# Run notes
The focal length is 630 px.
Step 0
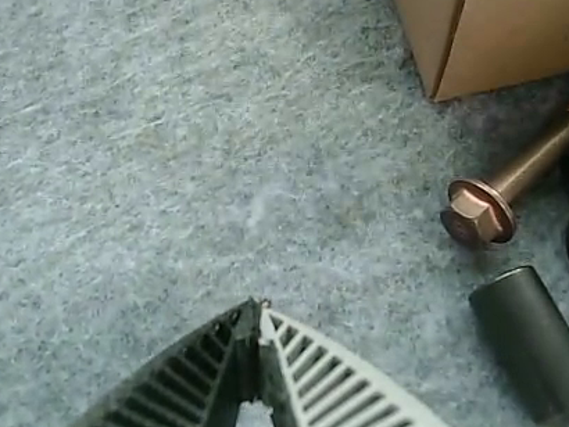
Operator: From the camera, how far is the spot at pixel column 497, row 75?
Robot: 176mm.
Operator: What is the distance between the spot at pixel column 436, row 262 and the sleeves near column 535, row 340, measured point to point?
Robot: 33mm.
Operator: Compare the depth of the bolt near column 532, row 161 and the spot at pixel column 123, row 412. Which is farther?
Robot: The bolt near column 532, row 161.
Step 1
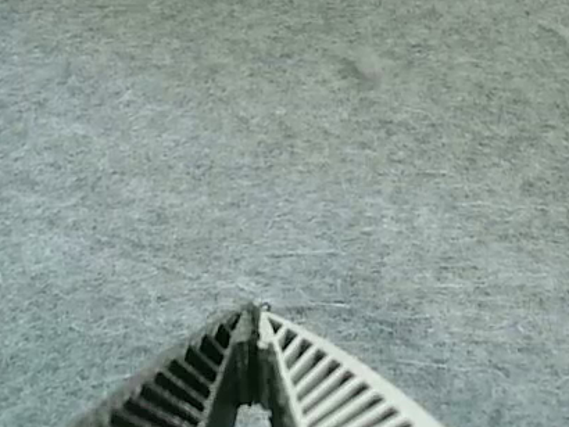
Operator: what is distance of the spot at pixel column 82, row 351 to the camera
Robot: 216mm.
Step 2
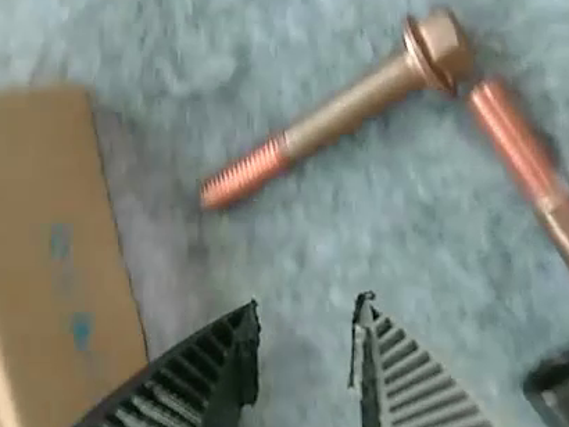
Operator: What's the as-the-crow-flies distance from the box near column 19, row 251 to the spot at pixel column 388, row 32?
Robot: 98mm.
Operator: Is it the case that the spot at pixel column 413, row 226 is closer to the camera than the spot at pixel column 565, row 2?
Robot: No.
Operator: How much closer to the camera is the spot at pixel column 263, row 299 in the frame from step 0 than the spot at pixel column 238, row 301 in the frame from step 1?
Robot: 63mm.
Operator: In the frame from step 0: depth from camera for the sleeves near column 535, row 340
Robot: 144mm.
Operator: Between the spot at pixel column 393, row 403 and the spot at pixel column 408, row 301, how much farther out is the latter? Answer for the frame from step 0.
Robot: 70mm.
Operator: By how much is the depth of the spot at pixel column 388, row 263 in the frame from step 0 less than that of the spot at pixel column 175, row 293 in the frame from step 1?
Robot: 64mm.
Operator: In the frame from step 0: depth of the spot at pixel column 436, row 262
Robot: 167mm.
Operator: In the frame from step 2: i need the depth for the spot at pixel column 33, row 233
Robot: 150mm.
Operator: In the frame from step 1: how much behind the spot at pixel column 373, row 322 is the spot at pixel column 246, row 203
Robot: 38mm.
